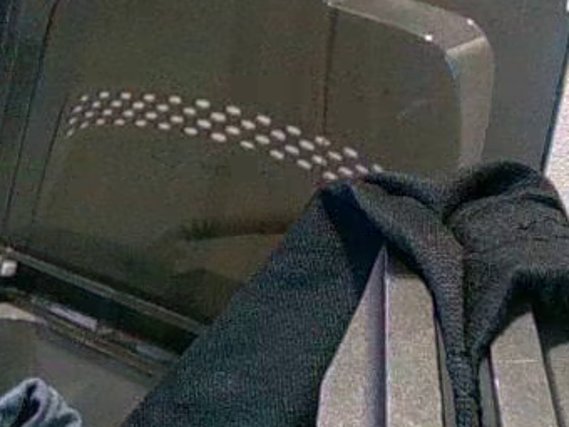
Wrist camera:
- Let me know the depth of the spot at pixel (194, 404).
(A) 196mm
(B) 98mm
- B
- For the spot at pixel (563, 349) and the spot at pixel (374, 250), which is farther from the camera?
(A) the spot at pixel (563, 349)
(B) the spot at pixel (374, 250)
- B
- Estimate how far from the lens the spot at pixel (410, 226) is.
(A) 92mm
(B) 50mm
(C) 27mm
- A
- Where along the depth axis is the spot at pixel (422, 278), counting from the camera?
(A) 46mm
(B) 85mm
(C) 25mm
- B
